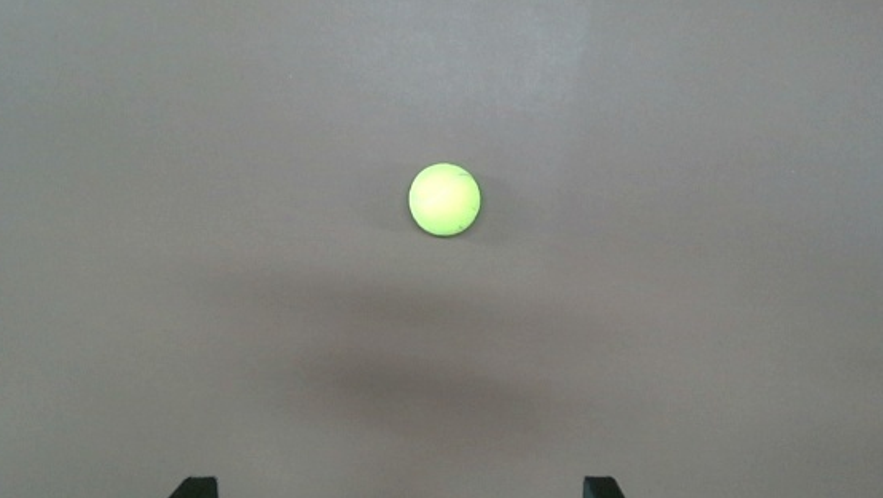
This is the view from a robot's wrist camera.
To fit around the tennis ball @ (x=445, y=190), the fingers should spread seven centimetres.
The estimated depth of the tennis ball @ (x=445, y=190) from the camera is fifty-five centimetres.
